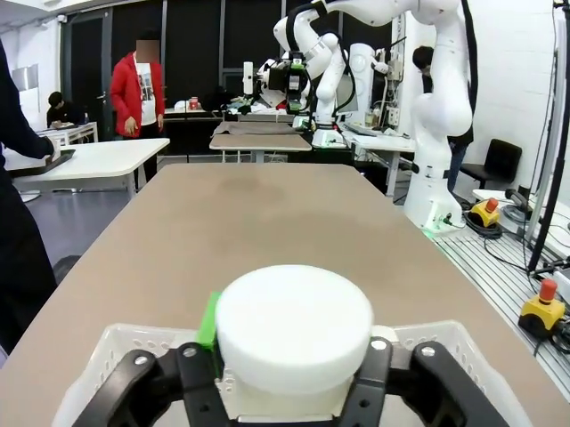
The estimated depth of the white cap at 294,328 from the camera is 9.8 cm.
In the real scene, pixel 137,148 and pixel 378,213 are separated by 102.5 cm, point to point.
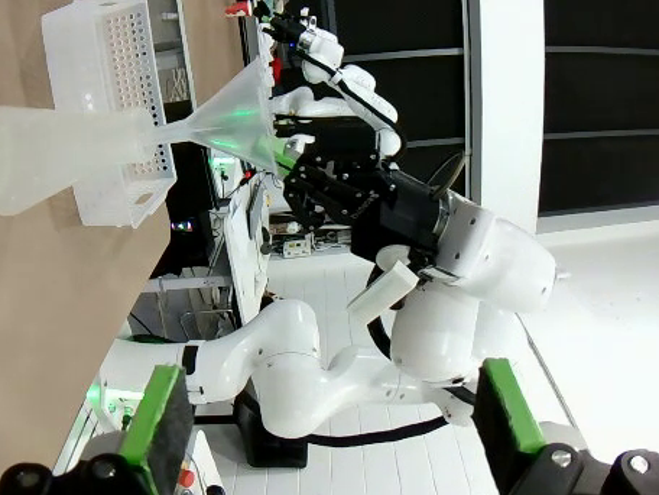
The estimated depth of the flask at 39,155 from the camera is 39.2 cm.
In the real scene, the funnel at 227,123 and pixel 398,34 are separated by 450.6 cm, point to point.
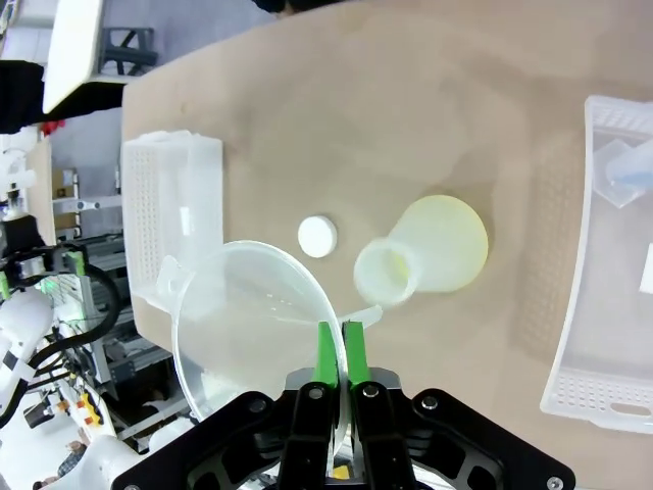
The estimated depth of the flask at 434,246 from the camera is 27.3 cm.
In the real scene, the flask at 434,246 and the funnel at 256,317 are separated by 15.0 cm, point to point.
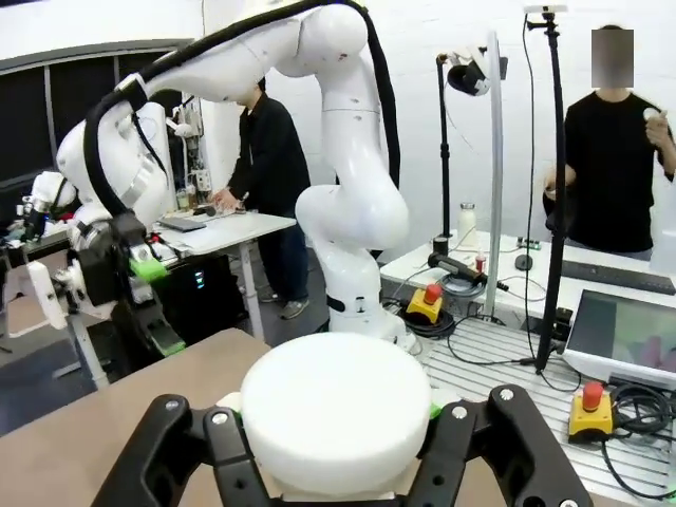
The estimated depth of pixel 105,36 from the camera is 316.0 cm.
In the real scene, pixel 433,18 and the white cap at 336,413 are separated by 279.4 cm, point to point.
